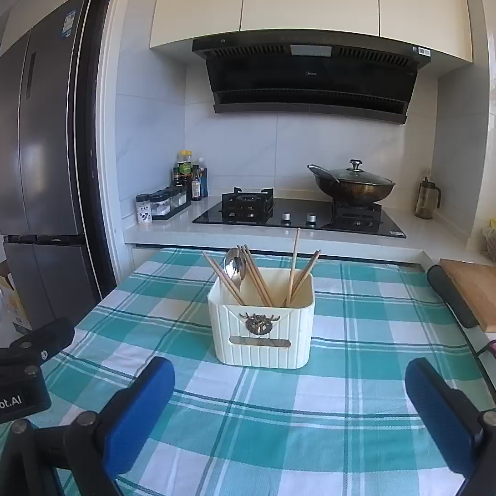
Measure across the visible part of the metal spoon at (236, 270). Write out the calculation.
Actual size: about 5.9 cm
Edges: (227, 251), (241, 281)
Size in pixels = sqrt((241 - 227)^2 + (281 - 251)^2) = 33 px
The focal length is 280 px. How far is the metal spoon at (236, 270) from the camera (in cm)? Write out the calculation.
Depth = focal length * actual size / size in pixels = 280 * 5.9 / 33 = 50.1 cm
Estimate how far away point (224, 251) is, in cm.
88.2
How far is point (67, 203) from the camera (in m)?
0.786
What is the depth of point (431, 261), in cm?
73.8
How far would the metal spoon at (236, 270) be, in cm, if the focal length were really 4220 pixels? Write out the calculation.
Depth = focal length * actual size / size in pixels = 4220 * 5.9 / 33 = 754.5 cm
